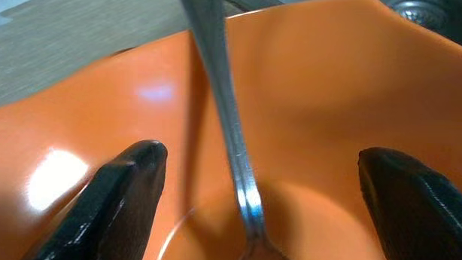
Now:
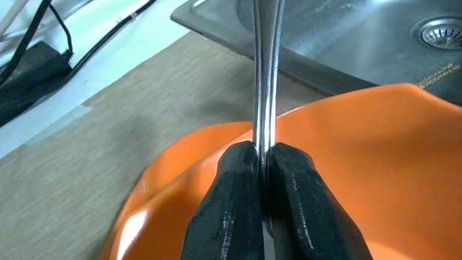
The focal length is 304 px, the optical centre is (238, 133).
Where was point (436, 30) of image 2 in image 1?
[409, 12]
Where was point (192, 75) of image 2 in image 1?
out of view
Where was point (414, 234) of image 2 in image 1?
[353, 180]
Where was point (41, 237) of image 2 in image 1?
out of view
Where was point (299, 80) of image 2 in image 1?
hidden
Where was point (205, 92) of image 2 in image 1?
[149, 17]
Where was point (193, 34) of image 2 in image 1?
out of view
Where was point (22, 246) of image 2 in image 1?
out of view
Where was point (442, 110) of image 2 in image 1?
[407, 31]
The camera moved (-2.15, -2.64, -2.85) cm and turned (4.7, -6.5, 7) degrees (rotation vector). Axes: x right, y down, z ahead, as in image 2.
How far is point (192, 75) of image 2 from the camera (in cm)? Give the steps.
In image 1: out of view, so can't triangulate
Depth by eye ≈ 30.4 cm
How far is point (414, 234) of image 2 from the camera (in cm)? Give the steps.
In image 1: (353, 180)
Lens distortion: small
With the camera's turn undone = (353, 180) rotated by (-4.7, 6.5, -7) degrees = (403, 191)
Disparity in y = 191 − 234 = -43 px
Pixels from centre = 191 − 133 = 58 px
Depth = (focal length × move down − pixels from centre × move ahead) / disparity = (304 × (-2.64) − 58 × (-2.85)) / (-43) = (-802.56 − (-165.3)) / (-43) = -637.26 / (-43) = 14.8 cm
